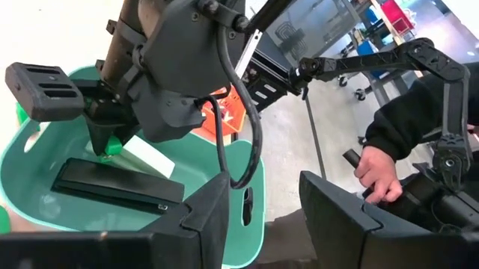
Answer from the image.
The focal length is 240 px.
If a plan requires the roll at pixel 112,146 to be left of the gripper in the camera view, is that requirement met?
1) no 2) yes
2
In the camera image, if the gripper moves a little to the right, is it moving toward or away from the roll at pixel 112,146?
1) toward 2) away from
2
